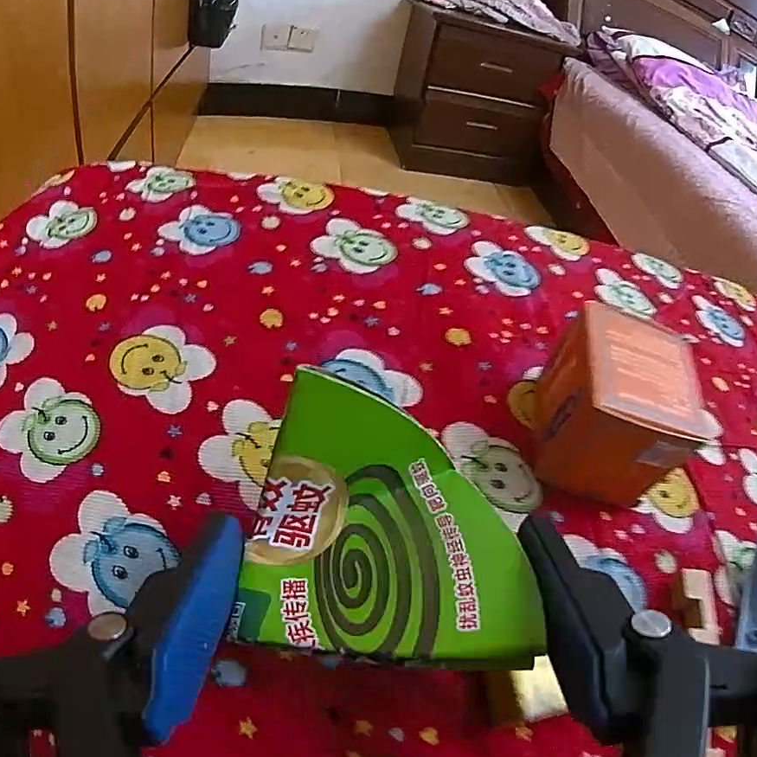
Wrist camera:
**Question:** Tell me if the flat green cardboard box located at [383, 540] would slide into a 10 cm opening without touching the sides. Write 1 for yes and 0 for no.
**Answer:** 1

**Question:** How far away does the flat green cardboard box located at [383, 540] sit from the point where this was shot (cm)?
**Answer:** 10.3 cm.

